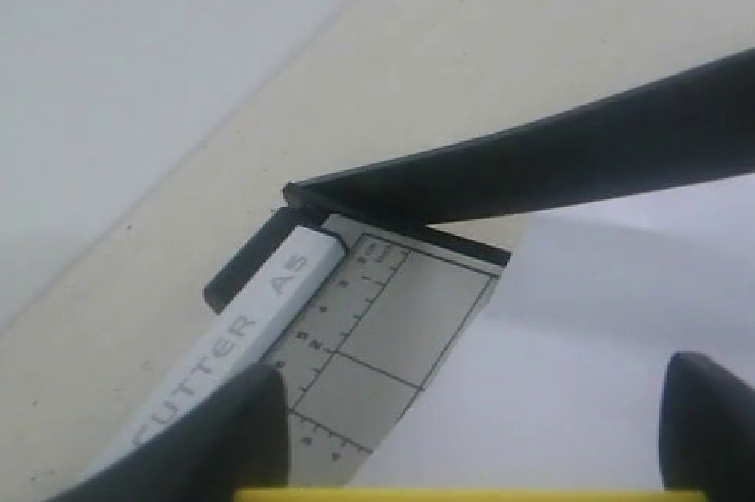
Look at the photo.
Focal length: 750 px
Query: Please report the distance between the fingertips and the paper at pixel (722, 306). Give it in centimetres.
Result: ~11.7 centimetres
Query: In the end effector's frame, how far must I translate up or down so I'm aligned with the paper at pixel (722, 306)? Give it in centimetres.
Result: 2.0 centimetres down
